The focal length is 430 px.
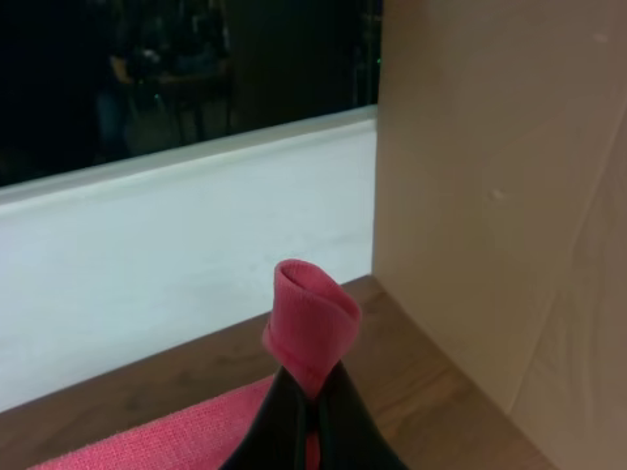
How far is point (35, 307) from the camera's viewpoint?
2.170 feet

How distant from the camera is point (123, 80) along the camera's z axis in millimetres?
623

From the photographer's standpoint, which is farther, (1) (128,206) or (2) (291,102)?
(2) (291,102)

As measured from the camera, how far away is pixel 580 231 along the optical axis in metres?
0.485

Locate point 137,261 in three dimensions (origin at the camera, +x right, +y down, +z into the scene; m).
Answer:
(-0.293, 0.045, 0.702)

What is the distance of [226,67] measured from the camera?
68.4cm

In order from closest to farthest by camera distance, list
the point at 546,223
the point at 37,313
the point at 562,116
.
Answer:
the point at 562,116
the point at 546,223
the point at 37,313

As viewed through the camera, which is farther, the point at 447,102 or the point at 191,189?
the point at 191,189

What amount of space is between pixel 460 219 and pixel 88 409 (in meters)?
0.708

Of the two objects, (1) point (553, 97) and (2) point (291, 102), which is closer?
(1) point (553, 97)

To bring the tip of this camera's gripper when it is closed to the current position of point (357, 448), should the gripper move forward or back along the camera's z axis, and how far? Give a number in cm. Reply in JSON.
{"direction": "back", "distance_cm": 3.8}

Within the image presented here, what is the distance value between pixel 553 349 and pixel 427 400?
237 mm

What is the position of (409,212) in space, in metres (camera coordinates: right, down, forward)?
(0.176, -0.042, 0.778)

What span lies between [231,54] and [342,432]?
0.707 meters

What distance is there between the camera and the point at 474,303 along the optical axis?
2.250 ft

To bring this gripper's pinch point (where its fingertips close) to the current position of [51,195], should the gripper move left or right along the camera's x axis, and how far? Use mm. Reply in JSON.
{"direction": "left", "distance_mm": 372}

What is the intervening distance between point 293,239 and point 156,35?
418mm

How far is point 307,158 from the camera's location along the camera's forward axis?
75.4 centimetres

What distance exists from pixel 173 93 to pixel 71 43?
0.489 feet

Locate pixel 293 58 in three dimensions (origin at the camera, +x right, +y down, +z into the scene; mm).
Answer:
(-35, -305, 728)

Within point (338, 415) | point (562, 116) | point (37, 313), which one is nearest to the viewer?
point (338, 415)

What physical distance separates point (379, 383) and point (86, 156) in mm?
616

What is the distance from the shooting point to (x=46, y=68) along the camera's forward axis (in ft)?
1.876

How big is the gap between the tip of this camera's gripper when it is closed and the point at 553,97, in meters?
0.495

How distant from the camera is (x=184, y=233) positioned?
0.716m

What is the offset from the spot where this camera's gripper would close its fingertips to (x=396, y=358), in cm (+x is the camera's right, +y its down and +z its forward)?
(15.7, 19.8, 70.3)

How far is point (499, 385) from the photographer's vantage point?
688 mm
